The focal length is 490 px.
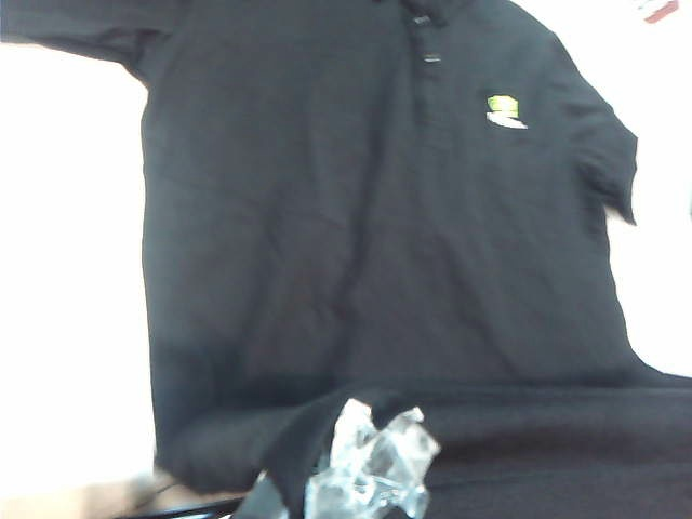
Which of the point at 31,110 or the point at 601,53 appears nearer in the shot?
the point at 31,110

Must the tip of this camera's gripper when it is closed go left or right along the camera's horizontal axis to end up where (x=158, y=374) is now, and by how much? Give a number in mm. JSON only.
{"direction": "left", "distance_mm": 95}

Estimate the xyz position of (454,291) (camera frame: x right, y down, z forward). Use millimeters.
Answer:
(74, 23, 363)

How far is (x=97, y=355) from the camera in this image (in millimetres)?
254

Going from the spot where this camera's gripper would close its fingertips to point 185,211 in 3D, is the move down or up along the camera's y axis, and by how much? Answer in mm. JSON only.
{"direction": "up", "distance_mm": 67}

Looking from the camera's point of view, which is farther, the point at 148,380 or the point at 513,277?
the point at 513,277

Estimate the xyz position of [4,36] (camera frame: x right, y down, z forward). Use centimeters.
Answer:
(-19.6, -12.6, 27.3)

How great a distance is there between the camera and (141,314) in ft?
0.886

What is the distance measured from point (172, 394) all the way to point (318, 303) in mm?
99

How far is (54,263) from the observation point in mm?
254

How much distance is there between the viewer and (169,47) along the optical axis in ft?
1.042

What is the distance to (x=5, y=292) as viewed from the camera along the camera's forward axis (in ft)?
0.784

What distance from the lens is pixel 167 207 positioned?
292 mm

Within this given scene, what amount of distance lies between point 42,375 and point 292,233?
0.154 meters

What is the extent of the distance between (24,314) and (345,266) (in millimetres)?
179

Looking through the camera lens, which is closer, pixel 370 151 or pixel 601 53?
pixel 370 151

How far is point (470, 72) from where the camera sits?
1.500 feet

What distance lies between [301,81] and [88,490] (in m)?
0.290

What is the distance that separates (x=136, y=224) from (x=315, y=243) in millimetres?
107

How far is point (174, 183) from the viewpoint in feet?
0.981

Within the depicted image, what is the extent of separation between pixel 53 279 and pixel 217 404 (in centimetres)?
10.6

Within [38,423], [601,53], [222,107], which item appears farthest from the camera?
[601,53]

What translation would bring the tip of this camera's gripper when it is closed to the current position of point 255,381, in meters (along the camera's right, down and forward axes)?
(-0.047, 0.030, 0.184)

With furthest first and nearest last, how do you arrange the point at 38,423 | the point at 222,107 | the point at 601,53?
the point at 601,53, the point at 222,107, the point at 38,423

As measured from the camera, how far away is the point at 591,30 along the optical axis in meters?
0.681

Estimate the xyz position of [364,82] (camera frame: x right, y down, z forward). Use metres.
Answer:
(0.008, -0.143, 0.396)

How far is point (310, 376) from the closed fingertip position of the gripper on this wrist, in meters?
0.198
